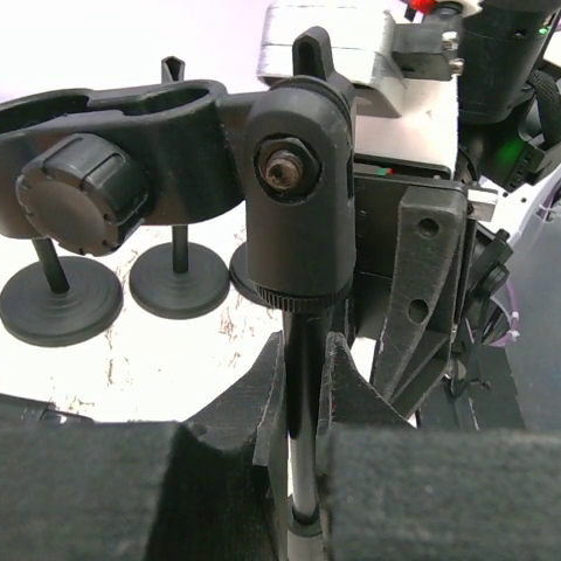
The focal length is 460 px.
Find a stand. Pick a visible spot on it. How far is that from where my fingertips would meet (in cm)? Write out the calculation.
Where the fingertips would meet: pixel (310, 344), depth ≈ 14.9 cm
Stand: pixel (59, 303), depth ≈ 44.9 cm
Forward = object depth − fingertip depth = 44.9 − 14.9 = 30.0 cm
Right of the fingertips ≈ -26.2 cm
Down from the fingertips ≈ -0.2 cm
Distance = √(forward² + right² + down²) = √(30.0² + (-26.2)² + (-0.2)²) = 39.8 cm
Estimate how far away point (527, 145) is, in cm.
26.0
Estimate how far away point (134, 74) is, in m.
0.642
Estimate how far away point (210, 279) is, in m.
0.517
